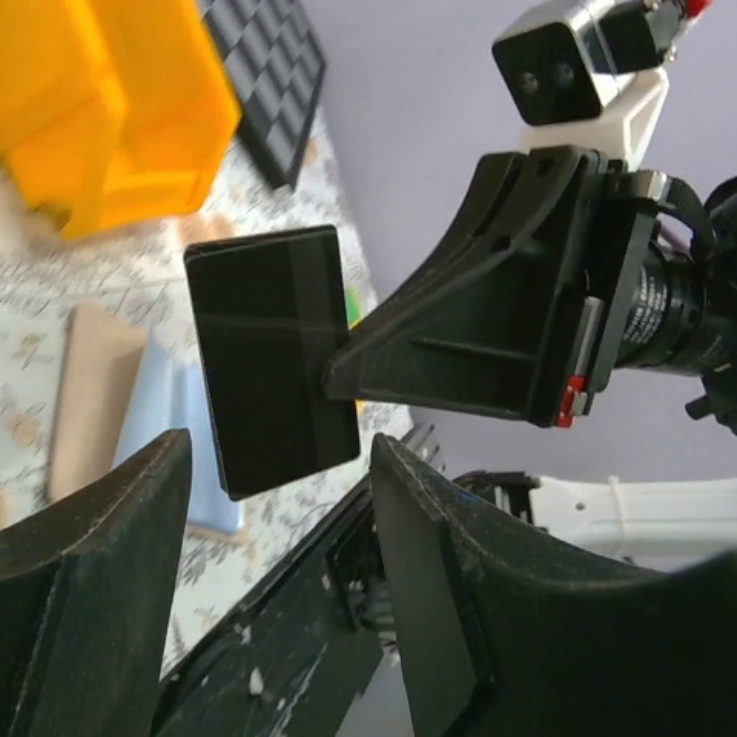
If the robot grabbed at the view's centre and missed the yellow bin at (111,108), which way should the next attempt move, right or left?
Left.
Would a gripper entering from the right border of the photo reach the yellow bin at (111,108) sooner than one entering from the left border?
No.
